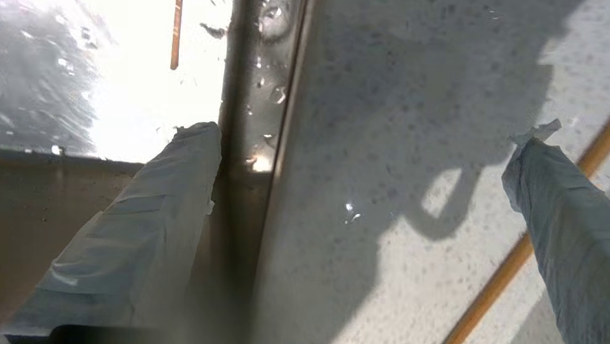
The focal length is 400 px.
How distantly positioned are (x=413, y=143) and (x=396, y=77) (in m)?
0.028

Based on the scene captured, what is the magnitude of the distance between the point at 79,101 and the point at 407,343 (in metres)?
0.314

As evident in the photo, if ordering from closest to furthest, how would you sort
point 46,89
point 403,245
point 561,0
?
point 561,0 → point 403,245 → point 46,89

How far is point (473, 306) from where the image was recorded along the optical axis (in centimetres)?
20.9

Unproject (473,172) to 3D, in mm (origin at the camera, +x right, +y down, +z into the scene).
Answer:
(72, 0, 166)

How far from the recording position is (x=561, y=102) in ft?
0.513

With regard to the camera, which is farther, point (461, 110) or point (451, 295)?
point (451, 295)

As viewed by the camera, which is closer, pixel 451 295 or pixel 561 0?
pixel 561 0

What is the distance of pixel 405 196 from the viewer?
0.552 ft

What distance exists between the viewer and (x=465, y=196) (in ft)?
0.566

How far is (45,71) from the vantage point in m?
0.330

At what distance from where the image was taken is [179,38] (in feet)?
1.084

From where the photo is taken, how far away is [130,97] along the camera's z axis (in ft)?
1.130

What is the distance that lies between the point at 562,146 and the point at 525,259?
0.061m

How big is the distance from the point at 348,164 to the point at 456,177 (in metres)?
0.049

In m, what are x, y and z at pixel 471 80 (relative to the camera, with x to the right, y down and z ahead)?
(0.062, -0.034, 0.146)

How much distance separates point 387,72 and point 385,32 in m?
0.014

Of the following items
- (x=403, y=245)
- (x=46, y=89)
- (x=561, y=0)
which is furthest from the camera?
(x=46, y=89)

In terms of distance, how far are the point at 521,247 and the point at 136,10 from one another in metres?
0.315

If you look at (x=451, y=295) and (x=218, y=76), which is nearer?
(x=451, y=295)

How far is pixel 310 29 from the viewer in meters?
0.135

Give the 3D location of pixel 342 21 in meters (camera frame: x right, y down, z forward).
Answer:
(0.013, -0.050, 0.132)

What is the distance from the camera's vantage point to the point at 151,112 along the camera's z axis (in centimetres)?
34.9
